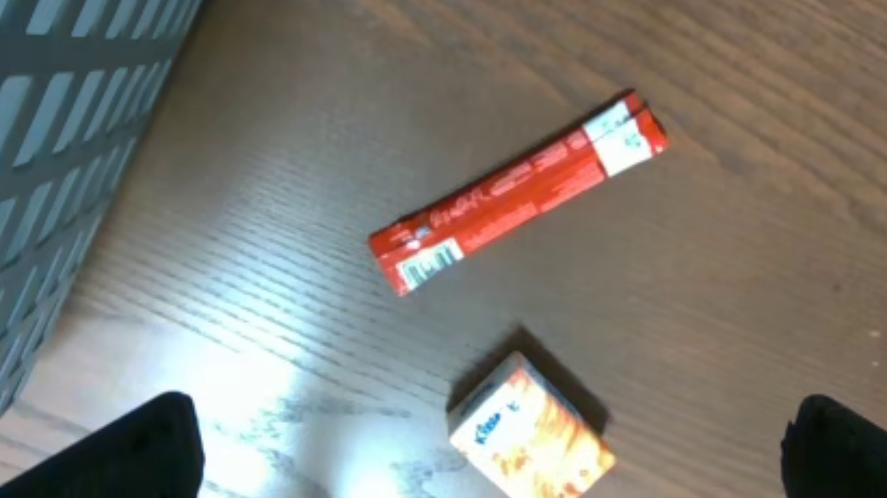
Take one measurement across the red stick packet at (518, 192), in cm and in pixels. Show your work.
True size ≈ 15.8 cm
Edge pixels: (381, 269), (653, 117)
Size in the image = √((653 - 381)² + (269 - 117)²) = 312 px
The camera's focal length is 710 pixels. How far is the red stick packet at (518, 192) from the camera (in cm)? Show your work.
Distance from the camera = focal length · true size / size in the image = 710 · 15.8 / 312 = 36.0 cm
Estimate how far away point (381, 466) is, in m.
0.380
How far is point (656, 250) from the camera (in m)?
0.377
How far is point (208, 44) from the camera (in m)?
0.339
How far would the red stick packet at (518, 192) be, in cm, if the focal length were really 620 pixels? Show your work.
Distance from the camera = focal length · true size / size in the image = 620 · 15.8 / 312 = 31.4 cm
